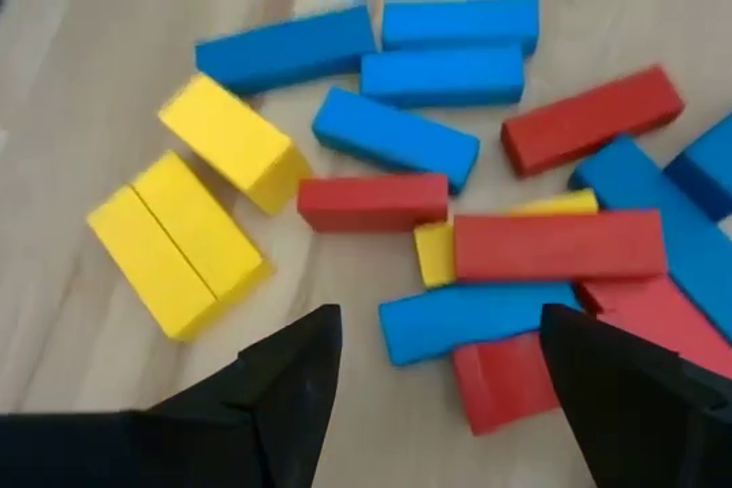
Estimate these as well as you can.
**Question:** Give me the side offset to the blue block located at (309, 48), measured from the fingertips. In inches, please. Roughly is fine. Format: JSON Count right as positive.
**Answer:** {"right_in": -2}

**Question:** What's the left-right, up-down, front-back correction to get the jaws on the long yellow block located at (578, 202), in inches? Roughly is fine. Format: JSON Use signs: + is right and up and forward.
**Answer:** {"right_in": 2, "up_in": 0, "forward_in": 3}

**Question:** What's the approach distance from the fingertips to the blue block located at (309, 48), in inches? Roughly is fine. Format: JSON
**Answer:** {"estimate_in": 6}

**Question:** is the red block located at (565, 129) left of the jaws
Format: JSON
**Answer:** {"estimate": false}

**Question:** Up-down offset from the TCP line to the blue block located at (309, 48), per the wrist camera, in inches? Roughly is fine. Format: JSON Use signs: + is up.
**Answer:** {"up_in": 3}

